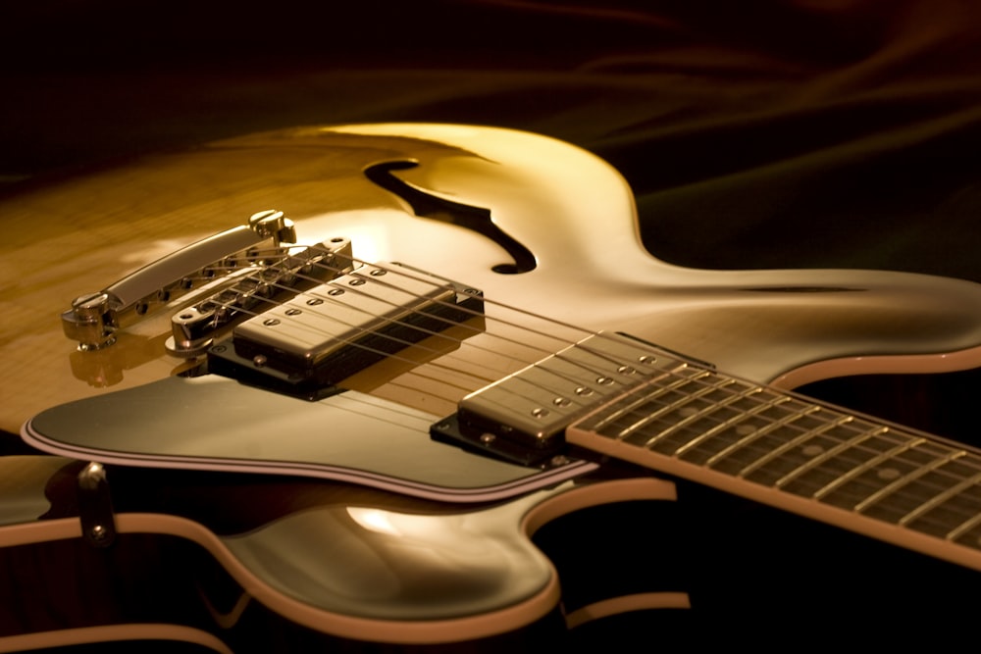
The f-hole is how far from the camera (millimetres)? around 781 mm
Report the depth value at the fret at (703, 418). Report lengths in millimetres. around 593 mm
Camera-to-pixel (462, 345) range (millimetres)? around 660 mm
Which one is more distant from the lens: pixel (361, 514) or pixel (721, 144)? pixel (721, 144)
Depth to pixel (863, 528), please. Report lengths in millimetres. around 539 mm
